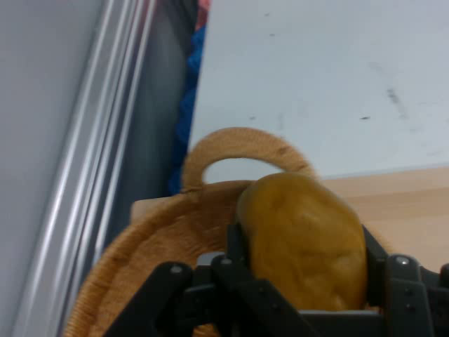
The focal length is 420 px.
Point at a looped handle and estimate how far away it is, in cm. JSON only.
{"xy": [228, 143], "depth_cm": 29.0}
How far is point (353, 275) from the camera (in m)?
0.144
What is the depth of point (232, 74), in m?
0.492
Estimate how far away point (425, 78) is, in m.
0.419
